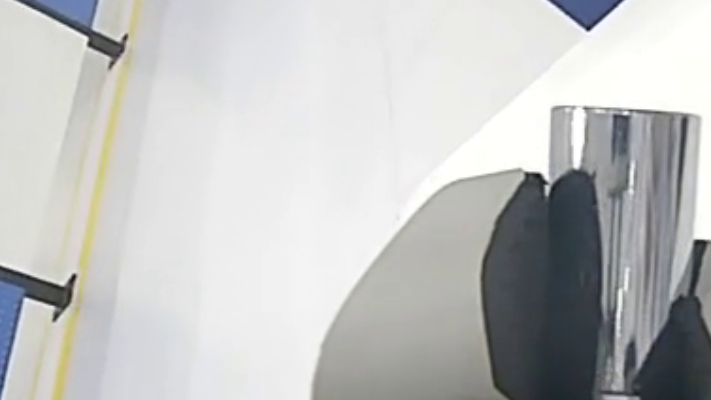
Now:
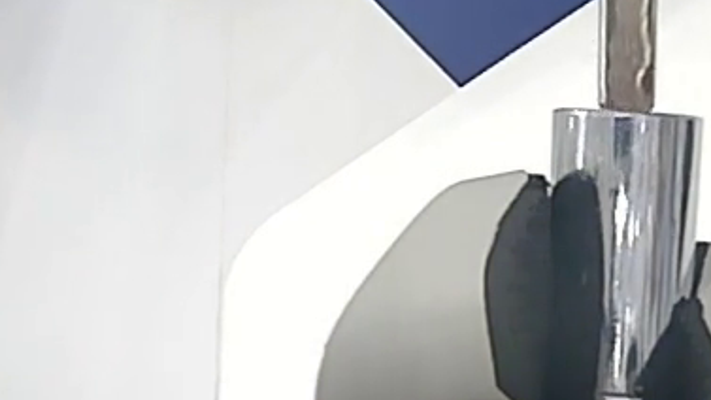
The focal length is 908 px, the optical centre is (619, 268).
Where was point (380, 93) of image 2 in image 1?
[516, 44]
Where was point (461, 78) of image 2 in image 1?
[587, 23]
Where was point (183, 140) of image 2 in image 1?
[352, 101]
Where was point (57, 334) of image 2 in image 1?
[265, 292]
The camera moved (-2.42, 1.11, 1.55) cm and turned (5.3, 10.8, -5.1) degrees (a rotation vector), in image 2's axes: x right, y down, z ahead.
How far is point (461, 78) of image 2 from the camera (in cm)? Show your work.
In image 1: (587, 23)
Lens distortion: small
Without the rotation = (587, 23) rotated by (-5.3, -10.8, 5.1) degrees = (434, 97)
Disparity in x = 434 − 461 = -27 px
Pixels from centre = 434 − 619 = -185 px
Depth = (focal length × move right − pixels from centre × move ahead) ÷ disparity = (908 × (-2.42) − (-185) × 1.55) ÷ (-27) = (-2197.36 − (-286.75)) ÷ (-27) = -1910.61 ÷ (-27) = 70.8 cm
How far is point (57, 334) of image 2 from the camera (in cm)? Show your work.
In image 1: (265, 292)
Lens distortion: too large to triangulate
Estimated depth ≈ 200.3 cm
